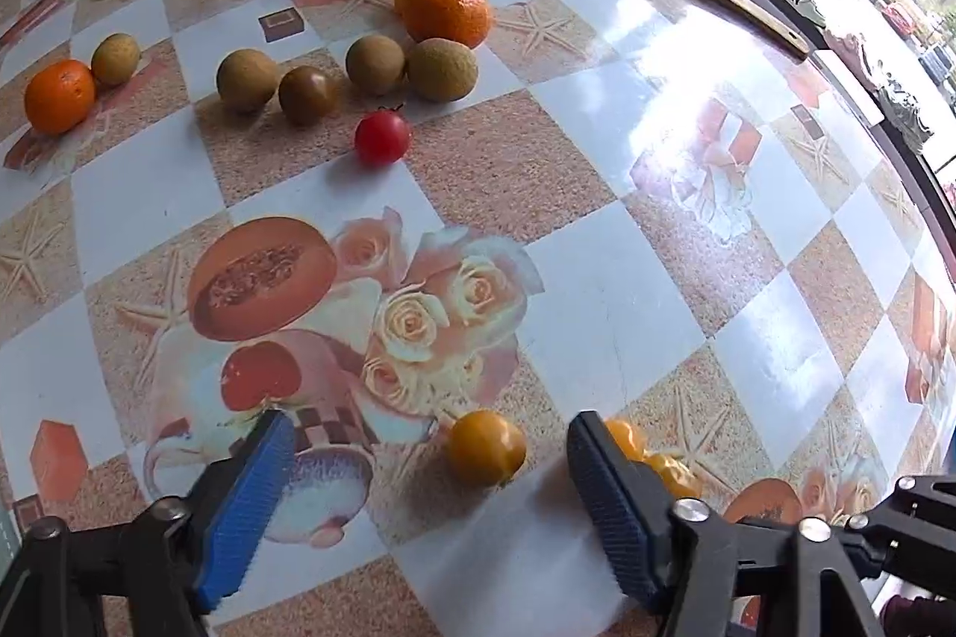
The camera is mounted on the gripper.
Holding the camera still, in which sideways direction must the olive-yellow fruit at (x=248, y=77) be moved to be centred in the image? Right.
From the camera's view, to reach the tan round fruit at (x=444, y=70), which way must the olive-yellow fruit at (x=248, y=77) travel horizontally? Right.
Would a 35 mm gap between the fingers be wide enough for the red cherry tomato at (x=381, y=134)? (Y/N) Y.
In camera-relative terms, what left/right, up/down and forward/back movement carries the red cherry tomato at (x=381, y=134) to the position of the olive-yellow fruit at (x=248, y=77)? Left 52 mm, up 28 mm, forward 1 mm.
